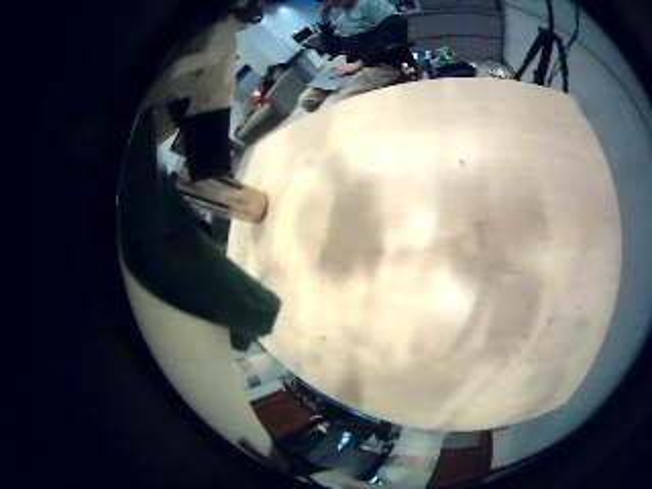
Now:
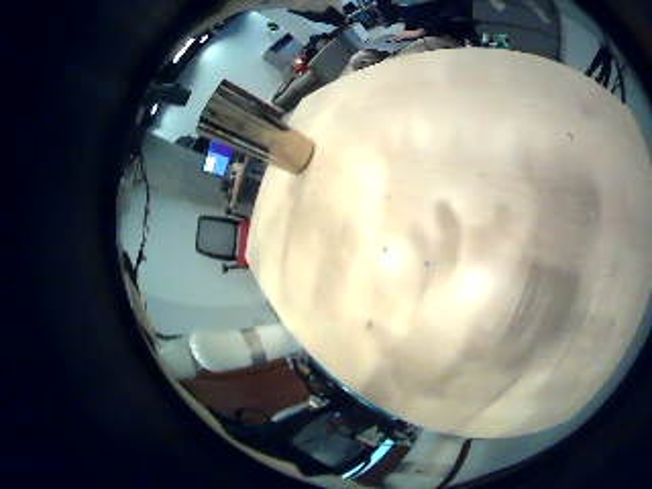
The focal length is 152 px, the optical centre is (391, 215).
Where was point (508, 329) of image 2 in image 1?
[416, 333]
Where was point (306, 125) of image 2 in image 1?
[260, 176]
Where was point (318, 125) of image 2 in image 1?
[270, 176]
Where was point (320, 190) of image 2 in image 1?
[276, 237]
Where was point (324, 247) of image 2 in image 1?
[284, 283]
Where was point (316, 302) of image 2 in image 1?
[286, 327]
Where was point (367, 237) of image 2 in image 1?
[310, 273]
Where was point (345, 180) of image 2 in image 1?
[291, 229]
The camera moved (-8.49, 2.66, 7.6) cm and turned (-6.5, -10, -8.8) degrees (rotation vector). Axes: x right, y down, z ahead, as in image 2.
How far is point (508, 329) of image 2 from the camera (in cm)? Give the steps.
Match in image 1: (416, 333)
Lens distortion: too large to triangulate
Estimated depth ≈ 11.4 cm
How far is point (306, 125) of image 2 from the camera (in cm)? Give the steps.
Match in image 1: (260, 176)
Lens distortion: too large to triangulate
Estimated depth ≈ 41.5 cm
